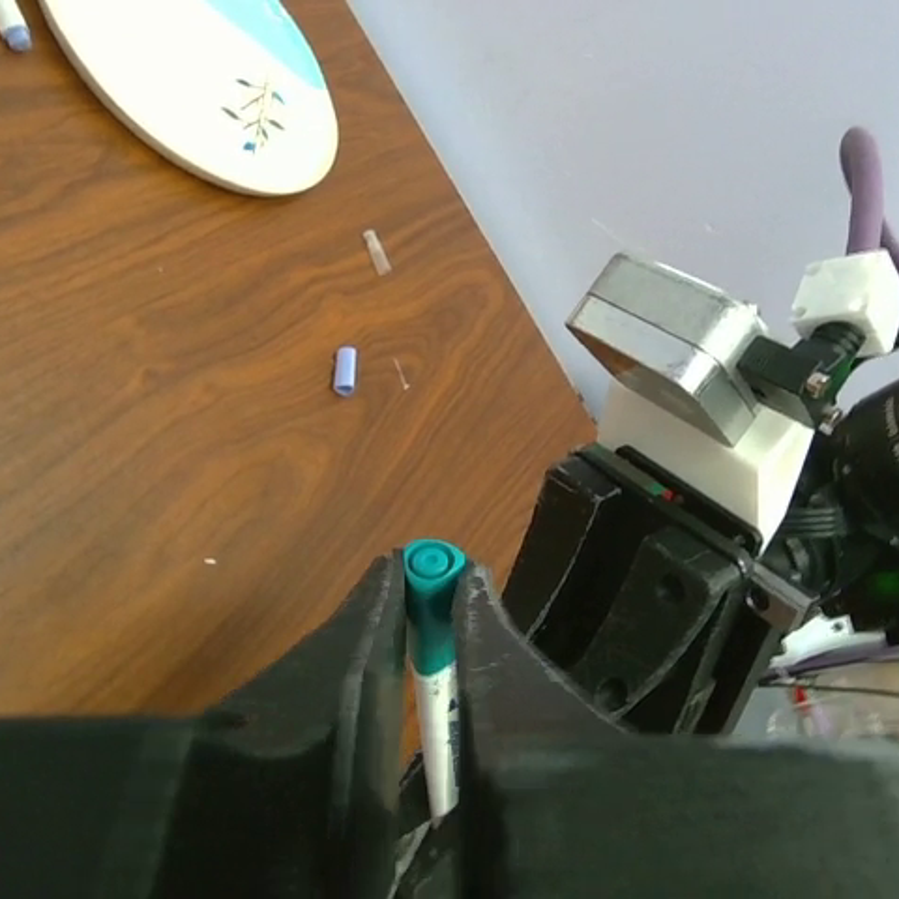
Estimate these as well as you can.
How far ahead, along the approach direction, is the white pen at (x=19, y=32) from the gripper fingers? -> About 0.321 m along the axis.
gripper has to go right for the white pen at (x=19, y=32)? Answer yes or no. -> no
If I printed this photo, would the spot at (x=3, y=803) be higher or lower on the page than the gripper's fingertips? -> The spot at (x=3, y=803) is lower in the photo.
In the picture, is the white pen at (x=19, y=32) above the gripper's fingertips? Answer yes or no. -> Yes.
